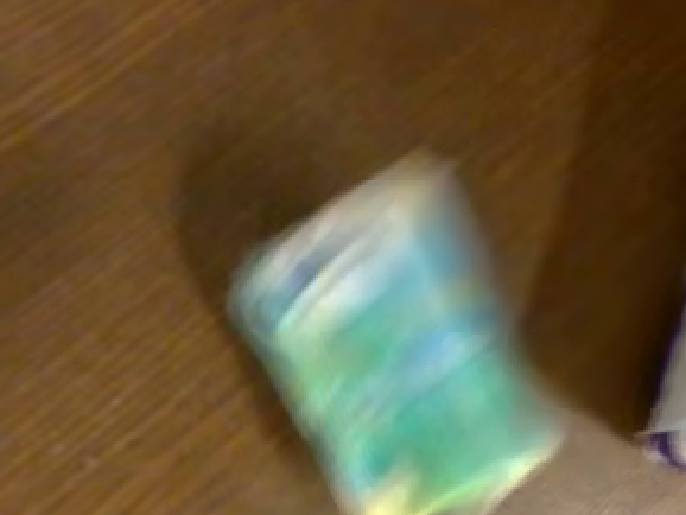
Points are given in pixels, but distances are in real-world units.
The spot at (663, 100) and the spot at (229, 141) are 135 mm apart.
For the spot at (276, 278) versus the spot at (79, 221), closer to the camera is the spot at (276, 278).
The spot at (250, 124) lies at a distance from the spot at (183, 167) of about 21 mm.
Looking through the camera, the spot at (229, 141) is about 219 mm away.
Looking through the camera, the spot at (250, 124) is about 221 mm away.
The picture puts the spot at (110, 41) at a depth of 220 mm.
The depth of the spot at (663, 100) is 237 mm.
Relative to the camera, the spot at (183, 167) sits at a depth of 217 mm.
